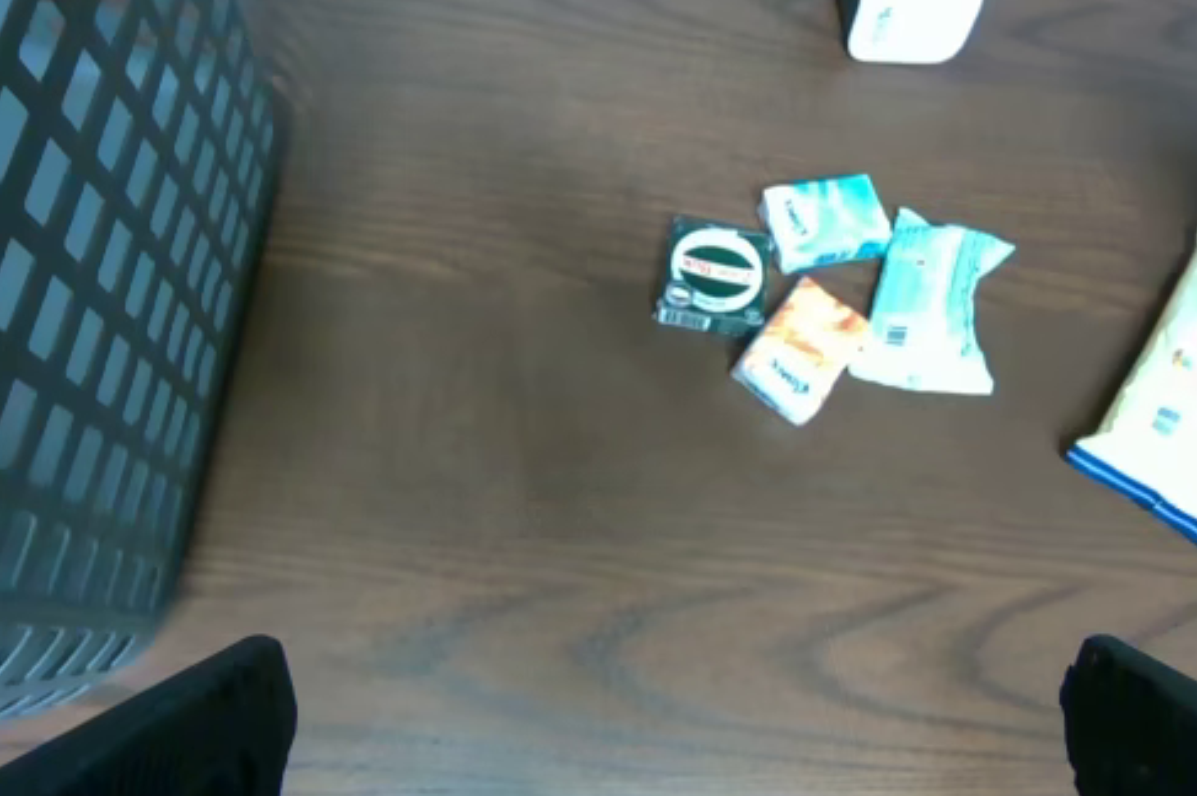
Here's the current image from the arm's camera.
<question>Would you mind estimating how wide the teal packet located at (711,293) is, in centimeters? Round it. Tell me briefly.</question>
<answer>roughly 6 centimeters</answer>
